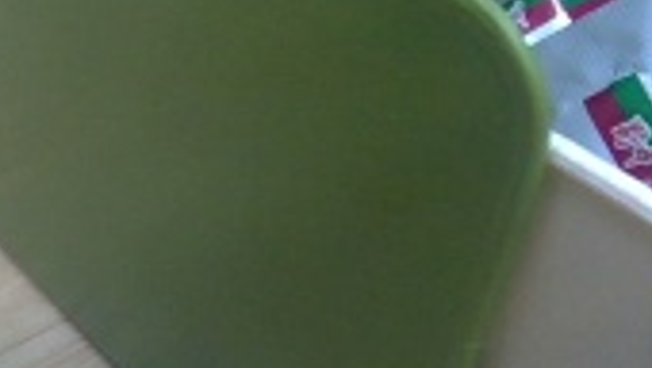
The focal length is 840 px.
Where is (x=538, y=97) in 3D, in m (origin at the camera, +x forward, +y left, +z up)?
(0.078, -0.018, 0.008)

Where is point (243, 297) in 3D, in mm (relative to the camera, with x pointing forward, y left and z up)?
(129, 13, -17)

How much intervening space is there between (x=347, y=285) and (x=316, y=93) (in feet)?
0.09

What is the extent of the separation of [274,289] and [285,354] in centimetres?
1.3

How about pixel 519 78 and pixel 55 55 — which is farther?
pixel 55 55

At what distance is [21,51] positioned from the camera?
0.463ft

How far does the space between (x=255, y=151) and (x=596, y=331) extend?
46 millimetres

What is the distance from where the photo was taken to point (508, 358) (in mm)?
93

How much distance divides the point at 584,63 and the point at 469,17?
7.0 centimetres

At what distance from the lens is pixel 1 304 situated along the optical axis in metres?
0.19

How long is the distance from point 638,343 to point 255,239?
53 millimetres

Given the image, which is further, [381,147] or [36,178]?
[36,178]

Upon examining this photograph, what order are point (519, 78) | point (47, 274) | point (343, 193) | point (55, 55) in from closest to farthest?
point (519, 78) → point (343, 193) → point (55, 55) → point (47, 274)

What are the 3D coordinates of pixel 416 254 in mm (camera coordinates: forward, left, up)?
(97, -10, -8)

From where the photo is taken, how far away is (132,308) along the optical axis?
6.33 inches

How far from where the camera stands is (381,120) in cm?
9.1

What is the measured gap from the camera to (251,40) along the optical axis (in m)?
0.10

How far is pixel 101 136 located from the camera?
136 millimetres

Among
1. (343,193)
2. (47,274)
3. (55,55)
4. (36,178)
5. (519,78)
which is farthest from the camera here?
(47,274)

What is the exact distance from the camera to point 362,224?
10.1 cm

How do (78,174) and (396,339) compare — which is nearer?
(396,339)

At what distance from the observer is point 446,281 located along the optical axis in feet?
0.31

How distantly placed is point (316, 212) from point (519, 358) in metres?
0.03
